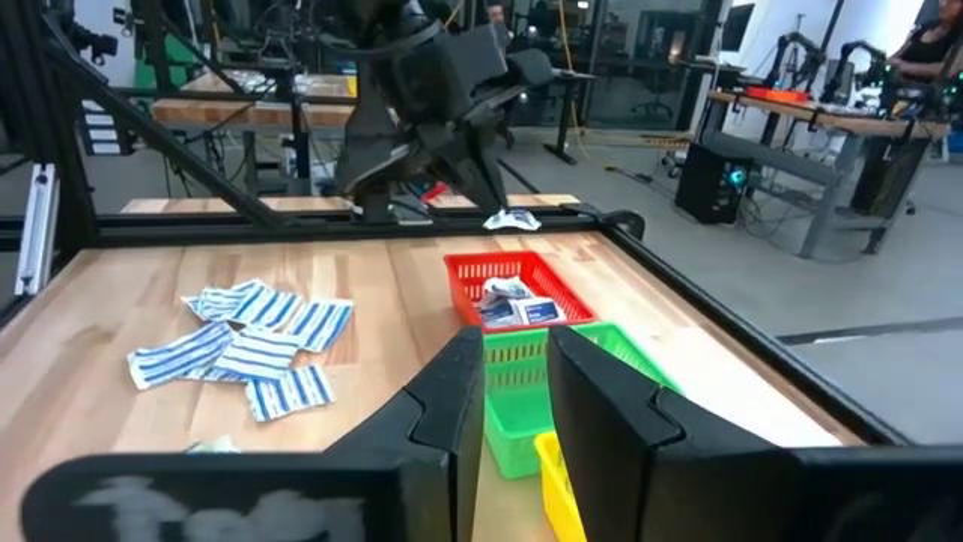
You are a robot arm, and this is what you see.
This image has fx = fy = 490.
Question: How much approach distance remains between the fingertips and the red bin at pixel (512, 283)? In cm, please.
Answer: 38.5 centimetres from the fingertips.

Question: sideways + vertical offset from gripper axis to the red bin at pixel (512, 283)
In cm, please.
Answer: Move the gripper 2.3 centimetres to the right and 14.5 centimetres down.

